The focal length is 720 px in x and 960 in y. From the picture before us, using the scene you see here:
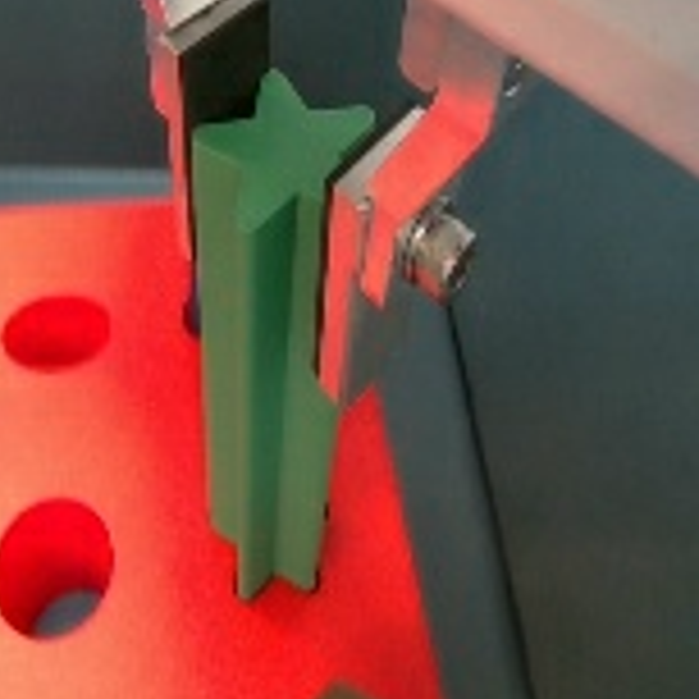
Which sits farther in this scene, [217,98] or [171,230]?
[171,230]

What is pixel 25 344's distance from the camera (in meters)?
0.248

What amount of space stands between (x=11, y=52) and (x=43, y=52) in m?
0.015

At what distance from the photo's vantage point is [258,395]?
0.518ft

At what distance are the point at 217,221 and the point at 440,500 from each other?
0.175 m

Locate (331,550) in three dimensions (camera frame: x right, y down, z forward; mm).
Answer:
(-6, 46, 217)

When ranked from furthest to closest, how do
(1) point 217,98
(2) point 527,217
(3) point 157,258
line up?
(2) point 527,217, (3) point 157,258, (1) point 217,98

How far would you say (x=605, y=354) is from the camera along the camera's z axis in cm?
28.0

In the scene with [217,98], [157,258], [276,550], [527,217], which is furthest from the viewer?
[527,217]

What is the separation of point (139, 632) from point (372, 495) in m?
0.080

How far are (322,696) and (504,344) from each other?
0.189 m

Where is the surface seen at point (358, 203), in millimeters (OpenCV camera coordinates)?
(1, -18, 120)

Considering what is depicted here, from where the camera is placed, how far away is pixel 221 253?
145mm

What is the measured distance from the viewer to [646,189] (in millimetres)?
293

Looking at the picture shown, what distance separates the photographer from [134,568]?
0.661 feet

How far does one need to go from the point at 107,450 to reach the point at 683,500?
18.6 centimetres

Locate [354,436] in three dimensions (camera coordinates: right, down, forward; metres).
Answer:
(0.001, 0.022, 0.239)

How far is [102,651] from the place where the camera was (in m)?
0.188

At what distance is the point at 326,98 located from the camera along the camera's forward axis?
1.166 feet

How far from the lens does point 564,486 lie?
0.271 metres

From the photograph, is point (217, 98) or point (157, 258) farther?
point (157, 258)

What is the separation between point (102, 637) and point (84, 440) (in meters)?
0.052

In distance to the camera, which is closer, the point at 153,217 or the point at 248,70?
the point at 248,70
